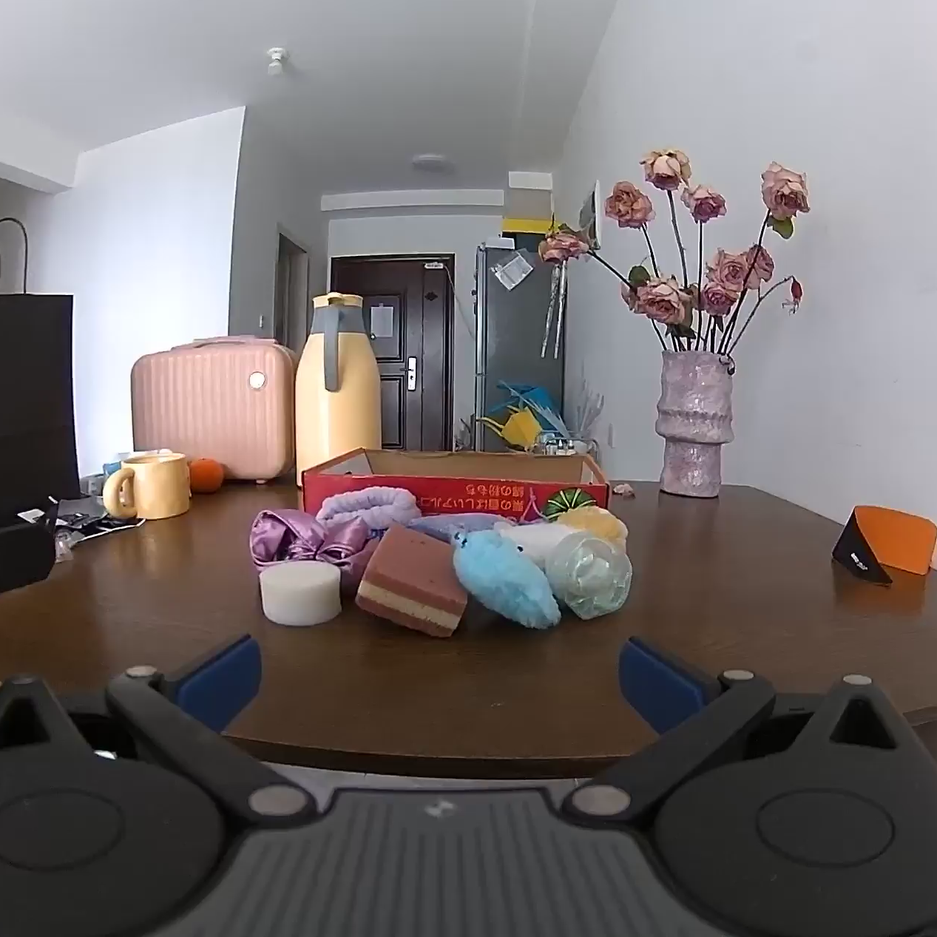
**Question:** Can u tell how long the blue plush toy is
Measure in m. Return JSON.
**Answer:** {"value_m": 0.091}

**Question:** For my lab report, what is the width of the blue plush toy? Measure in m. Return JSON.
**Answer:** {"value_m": 0.044}

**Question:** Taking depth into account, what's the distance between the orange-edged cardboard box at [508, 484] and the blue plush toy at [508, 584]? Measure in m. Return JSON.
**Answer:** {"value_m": 0.216}

